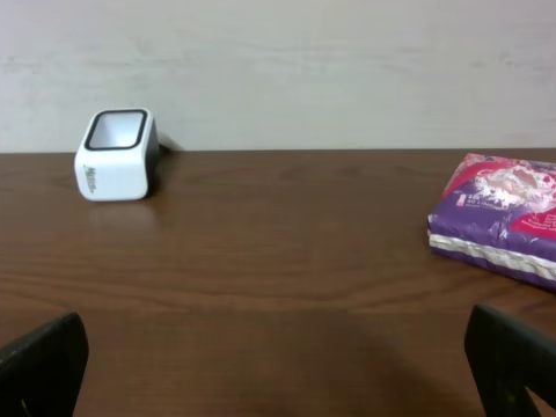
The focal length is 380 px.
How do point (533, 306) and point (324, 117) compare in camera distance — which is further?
point (324, 117)

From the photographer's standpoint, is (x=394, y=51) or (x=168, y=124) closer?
(x=394, y=51)

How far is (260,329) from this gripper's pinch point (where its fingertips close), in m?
0.217

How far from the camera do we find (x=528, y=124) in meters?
0.583

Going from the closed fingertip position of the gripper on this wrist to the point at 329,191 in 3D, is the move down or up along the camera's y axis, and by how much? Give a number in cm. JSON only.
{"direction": "up", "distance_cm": 5.6}

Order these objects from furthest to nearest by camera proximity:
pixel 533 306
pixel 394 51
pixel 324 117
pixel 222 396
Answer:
pixel 324 117 → pixel 394 51 → pixel 533 306 → pixel 222 396

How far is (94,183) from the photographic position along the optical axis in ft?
1.503

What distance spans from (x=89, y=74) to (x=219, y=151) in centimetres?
22.3

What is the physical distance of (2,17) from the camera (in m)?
0.513

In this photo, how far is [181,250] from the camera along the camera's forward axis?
392mm

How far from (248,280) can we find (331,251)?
3.63 inches

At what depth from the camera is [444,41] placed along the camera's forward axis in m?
0.522

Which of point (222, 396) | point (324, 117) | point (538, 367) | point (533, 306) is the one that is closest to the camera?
point (538, 367)

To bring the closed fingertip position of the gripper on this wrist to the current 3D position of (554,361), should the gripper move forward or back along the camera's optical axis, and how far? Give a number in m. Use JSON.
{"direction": "back", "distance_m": 0.026}

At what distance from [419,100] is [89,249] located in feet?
1.616

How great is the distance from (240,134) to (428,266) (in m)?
0.357

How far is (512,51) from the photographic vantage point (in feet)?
1.736

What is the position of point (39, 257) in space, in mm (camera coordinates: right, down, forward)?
(-249, 52, 385)

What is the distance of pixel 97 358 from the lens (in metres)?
0.281

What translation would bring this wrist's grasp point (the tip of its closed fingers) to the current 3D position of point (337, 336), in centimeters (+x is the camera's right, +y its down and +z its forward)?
(4.9, 6.6, 20.1)

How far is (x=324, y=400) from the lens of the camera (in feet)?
0.824

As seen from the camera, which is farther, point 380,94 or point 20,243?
point 380,94

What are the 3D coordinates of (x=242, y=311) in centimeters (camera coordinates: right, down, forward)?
(-3.0, 8.7, 32.0)

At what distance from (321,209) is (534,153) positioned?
0.379m

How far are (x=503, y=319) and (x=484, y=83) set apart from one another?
57.0cm

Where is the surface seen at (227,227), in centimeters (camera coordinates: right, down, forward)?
(-5.7, 2.2, 42.6)

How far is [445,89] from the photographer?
55.7cm
